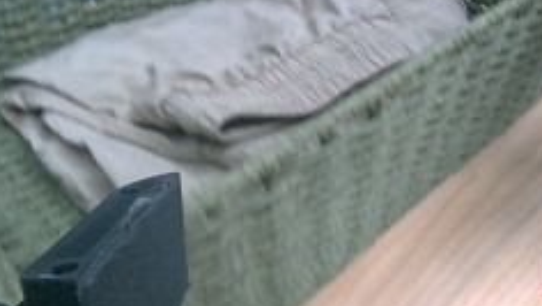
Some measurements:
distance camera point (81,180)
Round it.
30 cm
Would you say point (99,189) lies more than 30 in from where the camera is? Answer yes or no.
no
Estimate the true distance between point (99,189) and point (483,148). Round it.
24 cm
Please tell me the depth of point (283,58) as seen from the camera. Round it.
33 cm
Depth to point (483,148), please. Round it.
32 cm
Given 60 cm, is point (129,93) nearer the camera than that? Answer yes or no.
yes
